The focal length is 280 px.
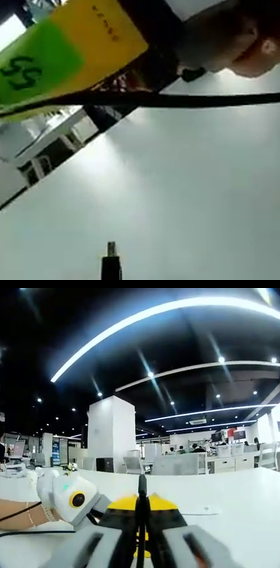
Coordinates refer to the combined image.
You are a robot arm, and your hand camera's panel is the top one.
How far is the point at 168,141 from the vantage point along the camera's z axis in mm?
351

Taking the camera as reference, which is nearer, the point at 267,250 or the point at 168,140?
the point at 267,250

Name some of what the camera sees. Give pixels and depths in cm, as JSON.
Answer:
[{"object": "white desk", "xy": [254, 213], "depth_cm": 15.7}]

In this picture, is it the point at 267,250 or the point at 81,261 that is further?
the point at 81,261

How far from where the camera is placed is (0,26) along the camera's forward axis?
3.99 m

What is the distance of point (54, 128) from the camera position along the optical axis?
1884mm

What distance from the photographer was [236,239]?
148 mm

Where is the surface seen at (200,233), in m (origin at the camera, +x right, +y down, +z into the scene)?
(0.041, 0.062, 0.172)

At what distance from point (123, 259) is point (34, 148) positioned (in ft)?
6.10

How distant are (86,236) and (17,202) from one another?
40.1 centimetres

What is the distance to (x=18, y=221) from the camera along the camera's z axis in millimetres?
455

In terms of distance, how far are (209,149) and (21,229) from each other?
0.32m

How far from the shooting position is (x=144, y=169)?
320mm

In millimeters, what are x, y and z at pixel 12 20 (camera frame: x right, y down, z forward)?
(-2118, -2103, 4011)

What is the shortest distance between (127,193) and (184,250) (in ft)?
0.44

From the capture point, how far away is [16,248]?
1.120 ft

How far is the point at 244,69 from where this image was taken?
148mm

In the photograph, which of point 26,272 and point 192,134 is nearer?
point 26,272
